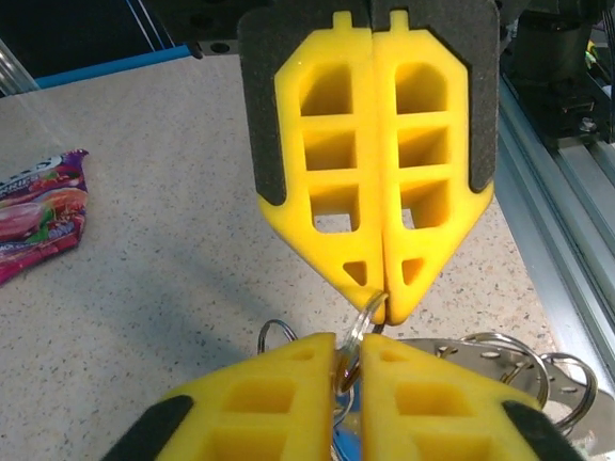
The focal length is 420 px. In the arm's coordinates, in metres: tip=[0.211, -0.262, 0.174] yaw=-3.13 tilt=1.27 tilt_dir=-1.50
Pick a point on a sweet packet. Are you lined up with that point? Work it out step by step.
Sweet packet: pixel (44, 200)
Where the gripper would land if it went straight down: below the picture
Error right in the picture: about -0.328 m
Error up in the picture: about 0.242 m
Picture right, in the arm's axes = (cos(yaw), sin(yaw)) = (cos(-3.13), sin(-3.13)) = (-1.000, -0.012)
Picture up, in the arm's axes = (-sin(yaw), cos(yaw)) = (0.012, -1.000)
Move = error right * picture right + error up * picture up = -0.328 * (-1.000, -0.012) + 0.242 * (0.012, -1.000) = (0.331, -0.238) m
Goal = tip + move = (0.211, -0.262) + (0.331, -0.238) = (0.542, -0.500) m
Length of the move = sqrt(0.331^2 + (-0.238)^2) = 0.408 m
Lined up (within 0.02 m)? 0.408 >= 0.02, so no
